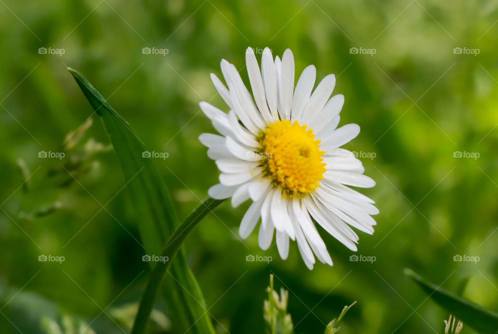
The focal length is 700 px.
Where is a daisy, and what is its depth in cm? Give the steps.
Location: (288, 158)
Edge pixels: (246, 52), (331, 264)
Size in pixels = sqrt((331 - 246)^2 + (264 - 52)^2) = 228 px
Physical size ≈ 2.3 cm
Depth = focal length * physical size / size in pixels = 700 * 2.3 / 228 = 7.1 cm
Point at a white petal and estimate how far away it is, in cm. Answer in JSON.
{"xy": [257, 84], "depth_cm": 7.2}
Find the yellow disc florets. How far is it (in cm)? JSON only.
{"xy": [292, 157], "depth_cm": 7.0}
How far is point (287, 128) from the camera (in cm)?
7.2
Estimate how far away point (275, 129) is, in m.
0.071
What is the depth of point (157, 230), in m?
0.069
